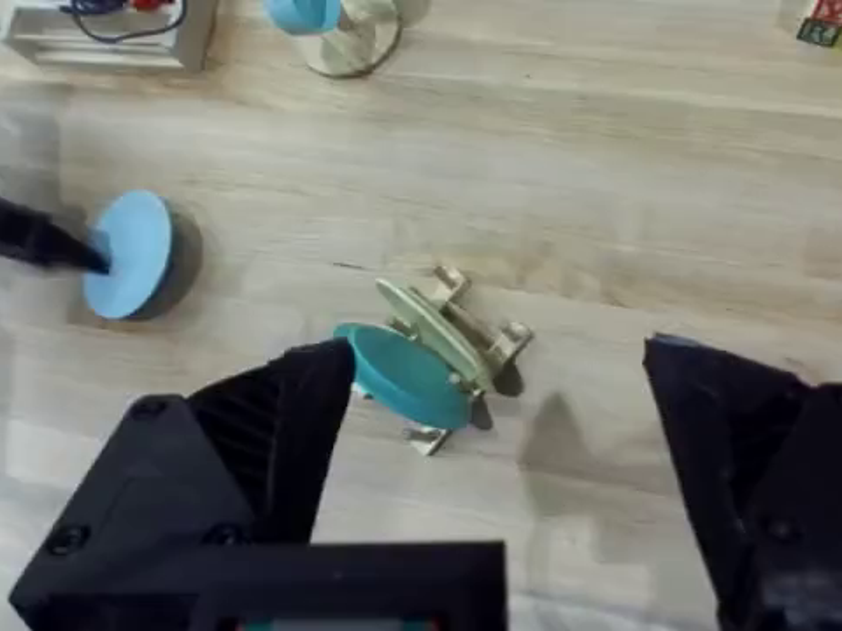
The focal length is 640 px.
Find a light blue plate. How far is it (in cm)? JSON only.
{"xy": [130, 235], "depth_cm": 56.6}
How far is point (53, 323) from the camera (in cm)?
57.6
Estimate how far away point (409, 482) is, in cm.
50.1
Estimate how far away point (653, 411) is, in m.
0.49
